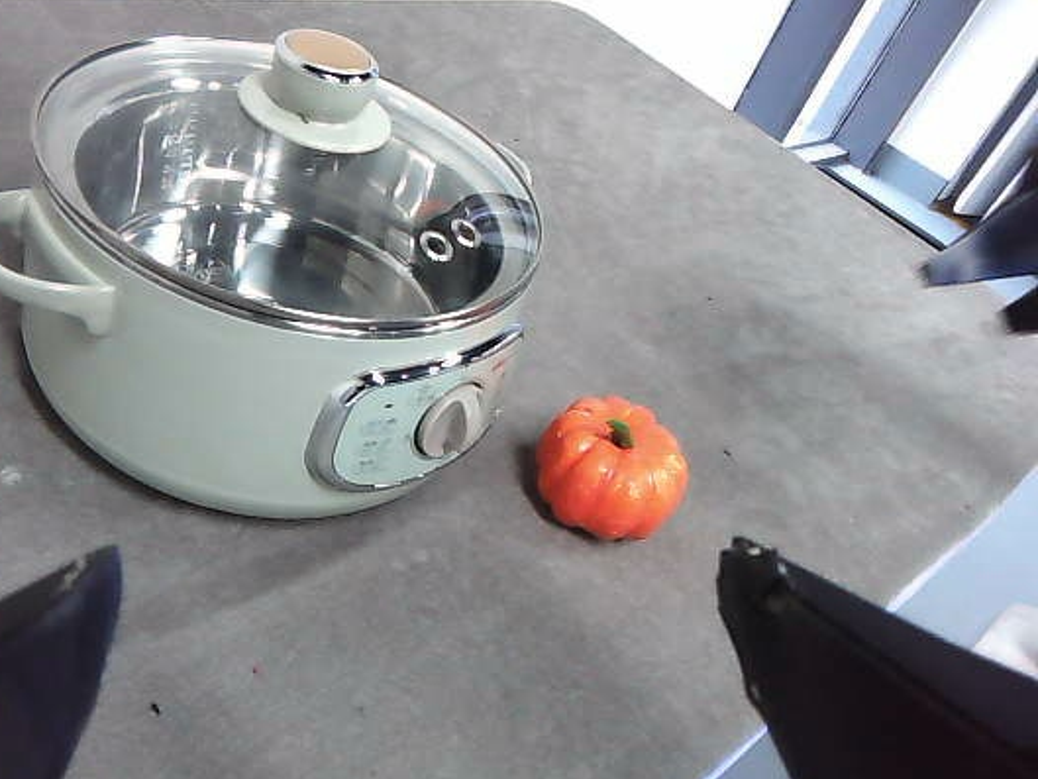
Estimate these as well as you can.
<question>I'm curious how wide the pot is.
[a] 0.25 meters [b] 0.14 meters</question>
<answer>a</answer>
